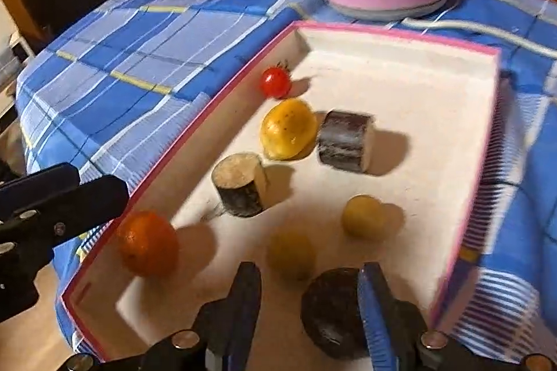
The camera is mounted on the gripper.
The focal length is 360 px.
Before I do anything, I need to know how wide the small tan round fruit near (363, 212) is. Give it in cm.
about 2.2 cm
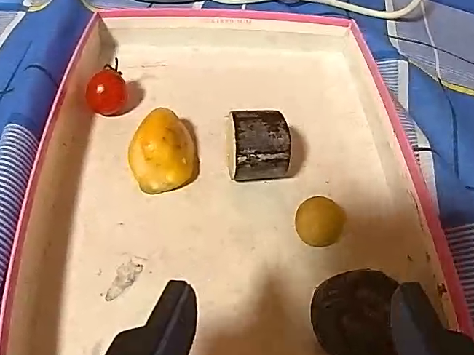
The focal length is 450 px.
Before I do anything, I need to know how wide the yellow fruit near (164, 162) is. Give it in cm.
about 3.5 cm
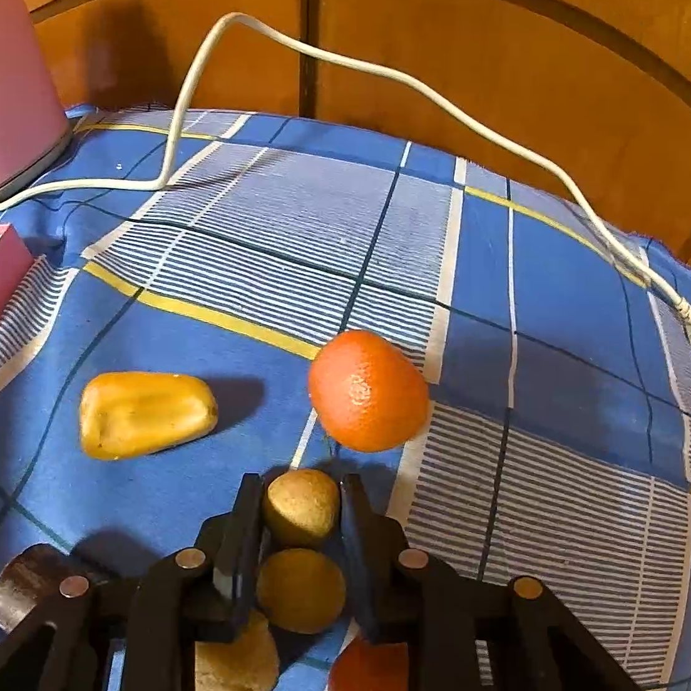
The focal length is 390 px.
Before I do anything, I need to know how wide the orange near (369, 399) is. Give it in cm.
about 4.0 cm
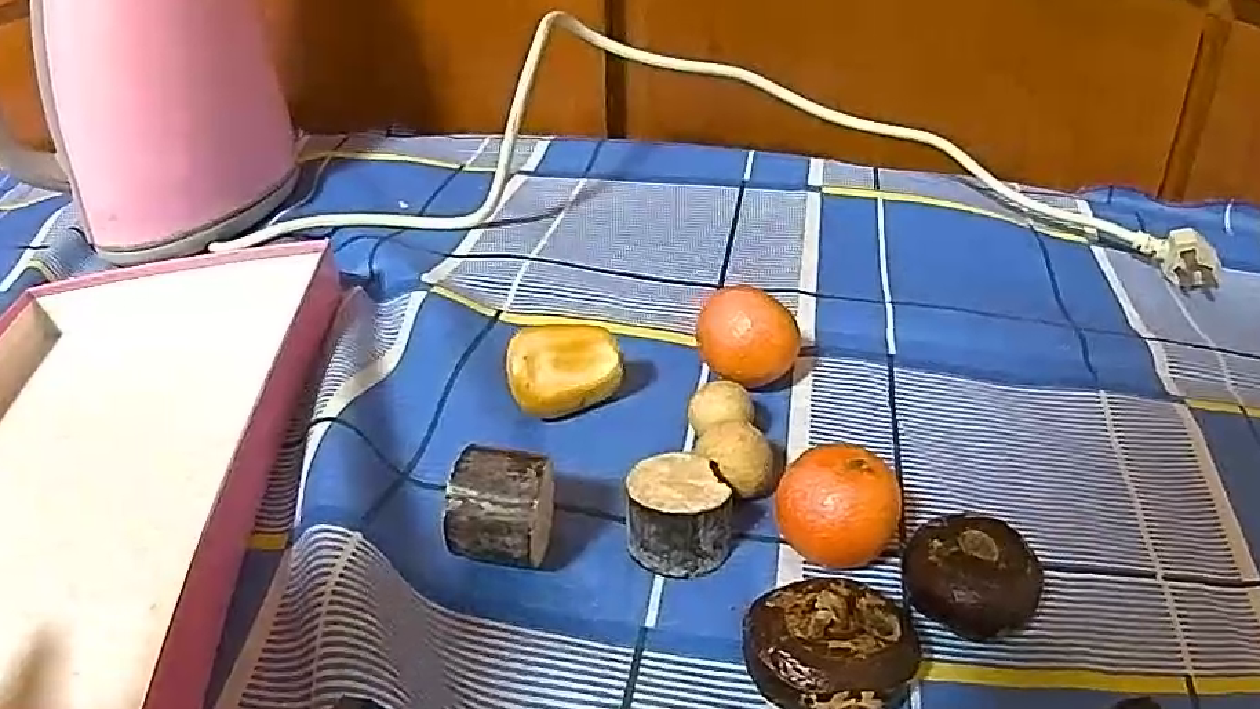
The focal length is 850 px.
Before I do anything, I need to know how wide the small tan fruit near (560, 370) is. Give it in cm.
about 4.3 cm
